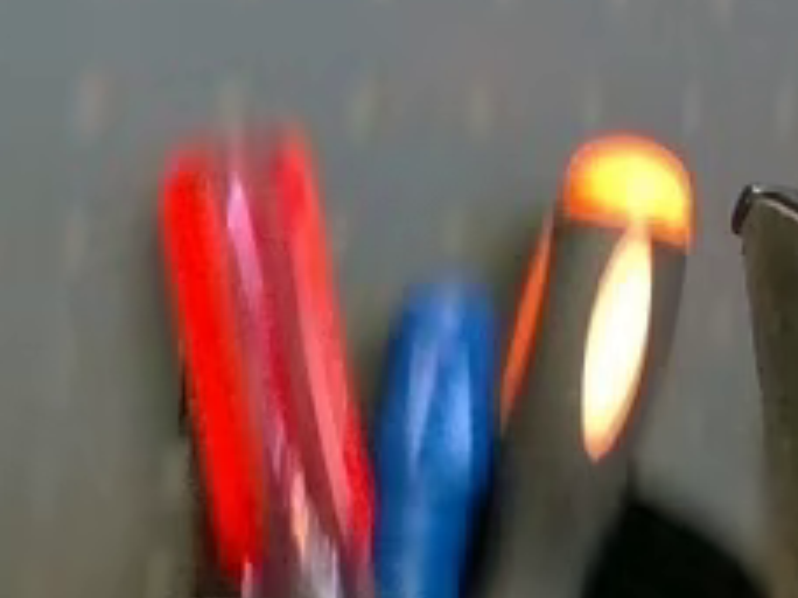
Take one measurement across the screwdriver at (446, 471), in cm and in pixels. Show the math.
Physical size: about 1.9 cm
Opposite edges: (374, 468), (486, 473)
Size in the image = sqrt((486 - 374)^2 + (473 - 468)^2) = 112 px
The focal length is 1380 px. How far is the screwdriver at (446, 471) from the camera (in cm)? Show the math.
Depth = focal length * physical size / size in the image = 1380 * 1.9 / 112 = 23.4 cm
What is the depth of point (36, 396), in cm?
24.0
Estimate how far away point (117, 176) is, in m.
0.231
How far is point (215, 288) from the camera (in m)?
0.221
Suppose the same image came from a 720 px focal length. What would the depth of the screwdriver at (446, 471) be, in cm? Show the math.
Depth = focal length * physical size / size in the image = 720 * 1.9 / 112 = 12.2 cm
